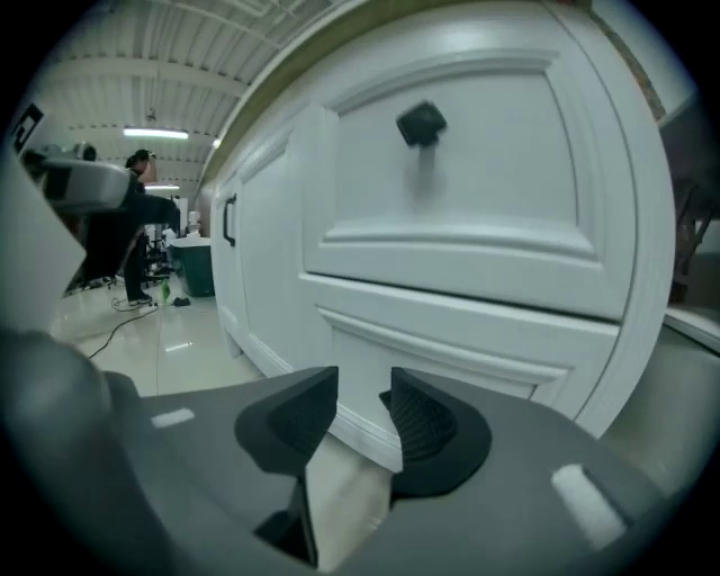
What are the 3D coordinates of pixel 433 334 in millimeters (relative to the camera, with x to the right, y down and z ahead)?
(52, 35, 114)

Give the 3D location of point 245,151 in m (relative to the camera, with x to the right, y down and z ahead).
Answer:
(-0.255, -0.298, 0.272)

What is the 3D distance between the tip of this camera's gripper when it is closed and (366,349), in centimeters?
5.2

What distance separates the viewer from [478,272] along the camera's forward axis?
3.64 inches

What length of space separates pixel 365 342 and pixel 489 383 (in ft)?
0.358

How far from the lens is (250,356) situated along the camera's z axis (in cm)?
38.6

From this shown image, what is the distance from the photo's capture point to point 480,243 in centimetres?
9.0

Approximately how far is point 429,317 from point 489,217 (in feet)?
0.255

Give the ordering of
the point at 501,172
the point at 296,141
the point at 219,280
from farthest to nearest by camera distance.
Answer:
the point at 219,280, the point at 296,141, the point at 501,172

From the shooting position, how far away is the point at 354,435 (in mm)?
192

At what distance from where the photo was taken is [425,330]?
11.7 cm

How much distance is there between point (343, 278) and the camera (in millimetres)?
162

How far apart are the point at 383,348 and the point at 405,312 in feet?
0.142

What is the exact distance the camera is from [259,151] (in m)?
0.234

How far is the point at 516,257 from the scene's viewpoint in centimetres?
7.7

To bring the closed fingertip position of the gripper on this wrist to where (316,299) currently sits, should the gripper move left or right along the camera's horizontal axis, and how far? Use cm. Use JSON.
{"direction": "left", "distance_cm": 4.3}

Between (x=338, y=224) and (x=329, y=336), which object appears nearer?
(x=338, y=224)

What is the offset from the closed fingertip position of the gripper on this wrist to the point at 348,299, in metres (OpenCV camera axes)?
(-0.005, -0.040, 0.051)

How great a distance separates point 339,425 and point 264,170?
41.7 cm

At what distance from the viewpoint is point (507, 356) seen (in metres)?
0.086

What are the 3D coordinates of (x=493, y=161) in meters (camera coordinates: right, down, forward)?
(0.083, -0.078, 0.076)

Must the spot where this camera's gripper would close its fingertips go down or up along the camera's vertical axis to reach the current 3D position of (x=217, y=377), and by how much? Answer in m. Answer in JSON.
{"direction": "down", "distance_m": 0.294}

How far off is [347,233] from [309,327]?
126 mm

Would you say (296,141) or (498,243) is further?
(296,141)

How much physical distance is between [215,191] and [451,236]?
29.52 inches

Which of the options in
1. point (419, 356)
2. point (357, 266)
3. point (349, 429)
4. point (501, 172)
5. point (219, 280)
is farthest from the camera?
point (219, 280)

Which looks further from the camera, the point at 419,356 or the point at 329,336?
the point at 329,336
